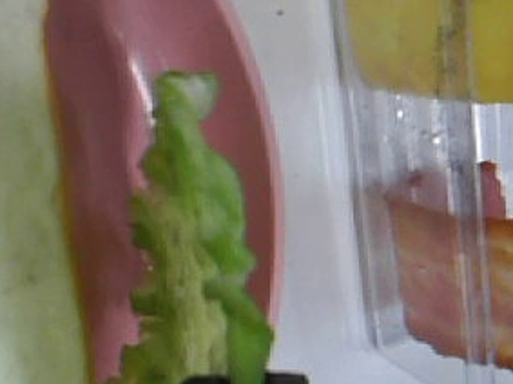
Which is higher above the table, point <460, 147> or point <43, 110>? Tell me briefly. The one that's higher is point <460, 147>.
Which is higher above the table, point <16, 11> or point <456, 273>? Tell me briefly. The one that's higher is point <456, 273>.
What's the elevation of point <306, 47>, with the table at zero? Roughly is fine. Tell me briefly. Measured up from the table, point <306, 47> is at 0 centimeters.
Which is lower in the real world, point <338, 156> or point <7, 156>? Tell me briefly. Of point <338, 156> and point <7, 156>, point <338, 156> is lower.
